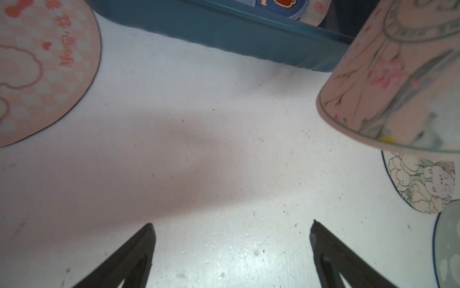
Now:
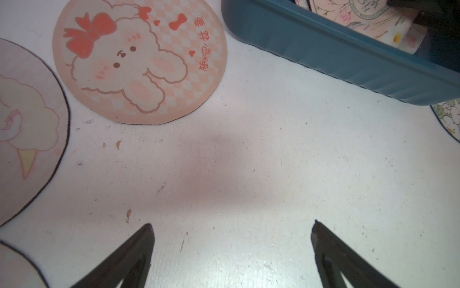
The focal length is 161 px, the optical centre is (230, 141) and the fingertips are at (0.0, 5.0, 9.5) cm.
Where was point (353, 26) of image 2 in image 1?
out of view
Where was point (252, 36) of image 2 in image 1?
[128, 20]
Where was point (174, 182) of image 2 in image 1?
[40, 214]
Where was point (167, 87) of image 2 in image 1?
[12, 95]
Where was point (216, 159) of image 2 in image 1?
[100, 173]
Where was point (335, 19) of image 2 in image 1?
out of view
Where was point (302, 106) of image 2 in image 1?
[207, 91]
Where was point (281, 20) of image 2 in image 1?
out of view
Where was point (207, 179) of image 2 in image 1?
[90, 199]
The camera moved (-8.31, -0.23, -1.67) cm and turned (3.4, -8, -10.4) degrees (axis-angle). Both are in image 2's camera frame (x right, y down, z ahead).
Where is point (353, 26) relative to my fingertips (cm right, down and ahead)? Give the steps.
Same point in image 1: out of view, so can't triangulate
Depth ≈ 20.4 cm
Right of the camera ≈ 15.6 cm
Down from the camera ≈ -13.7 cm
From the fingertips = (right, down, depth) − fingertips = (15.6, -13.7, 20.4) − (0.0, 5.0, 9.5) = (15.6, -18.7, 10.9) cm
Would the fingertips close on that exact spot? no
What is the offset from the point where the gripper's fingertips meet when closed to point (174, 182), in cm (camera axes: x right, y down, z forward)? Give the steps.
Same point in image 1: (40, 214)
Lens distortion: small
Without the rotation = (40, 214) rotated by (-3.4, 8, 10.4) degrees = (74, 185)
Disparity in x = 74 − 174 = -100 px
Pixels from centre = 74 − 230 = -156 px
Depth = (focal length × move right − pixels from centre × move ahead) ÷ disparity = (161 × (-8.31) − (-156) × (-1.67)) ÷ (-100) = (-1337.91 − 260.52) ÷ (-100) = -1598.43 ÷ (-100) = 16.0 cm
Right of the camera ≈ -5.6 cm
Down from the camera ≈ 3.8 cm
From the fingertips = (right, down, depth) − fingertips = (-5.6, 3.8, 16.0) − (0.0, 5.0, 9.5) = (-5.6, -1.2, 6.5) cm
Would the fingertips close on that exact spot? no
